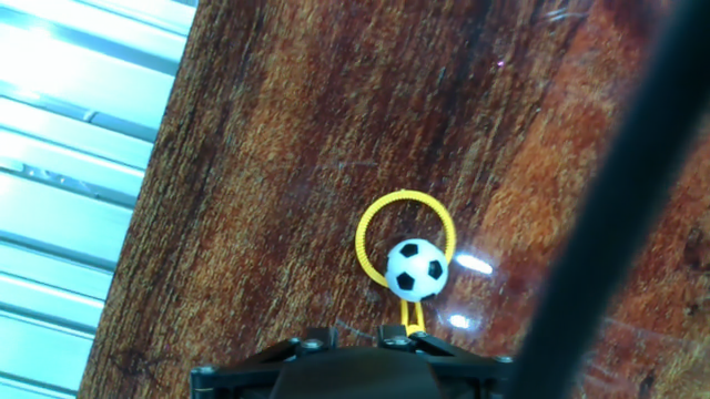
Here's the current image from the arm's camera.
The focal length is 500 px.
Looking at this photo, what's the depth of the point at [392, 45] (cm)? 29.2 centimetres.
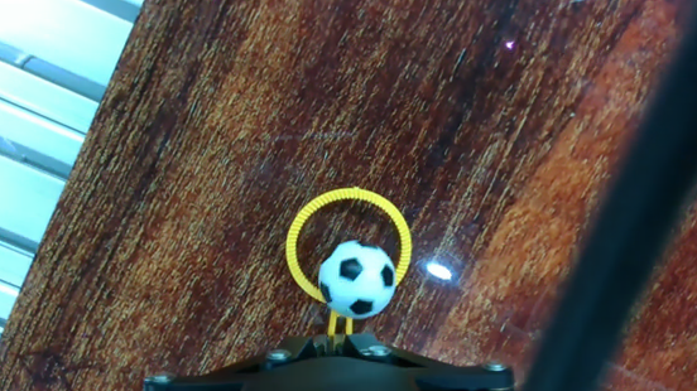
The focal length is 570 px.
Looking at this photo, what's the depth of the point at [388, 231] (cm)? 28.2 centimetres.
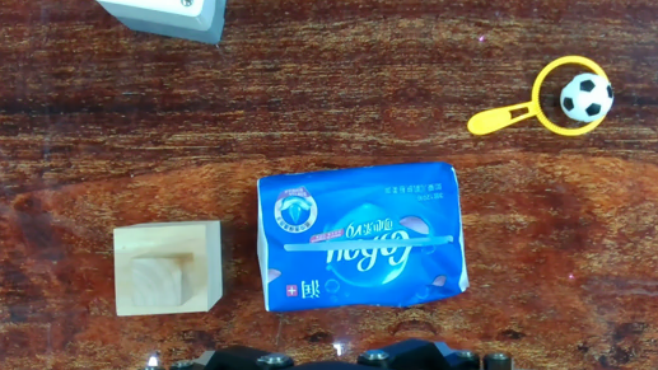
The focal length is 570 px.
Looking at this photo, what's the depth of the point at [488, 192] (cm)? 44.8 centimetres.
